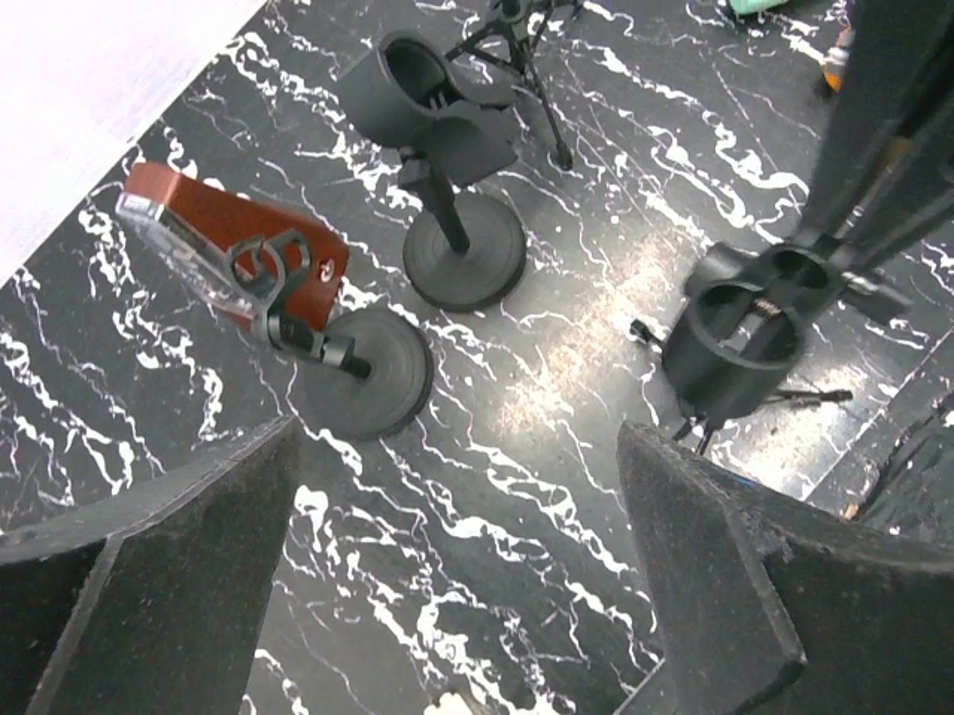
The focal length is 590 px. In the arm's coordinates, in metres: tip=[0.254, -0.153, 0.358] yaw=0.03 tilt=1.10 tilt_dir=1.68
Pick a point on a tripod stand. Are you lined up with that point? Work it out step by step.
Tripod stand: at (522, 45)
Where the gripper would land, going straight down: (529, 475)
Error right in the picture ≈ 0.006 m
Error up in the picture ≈ 0.344 m
Picture right, in the arm's axes = (cos(yaw), sin(yaw)) = (cos(0.03), sin(0.03)) = (1.000, 0.030)
Picture up, in the arm's axes = (-sin(yaw), cos(yaw)) = (-0.030, 1.000)
Move = error right · picture right + error up · picture up = 0.006 · (1.000, 0.030) + 0.344 · (-0.030, 1.000) = (-0.004, 0.344) m
Target = tip + move = (0.254, -0.153) + (-0.004, 0.344) = (0.250, 0.191) m
Length of the move = √((-0.004)² + 0.344²) = 0.344 m
Lined up (within 0.02 m)? 0.344 ≥ 0.02, so no
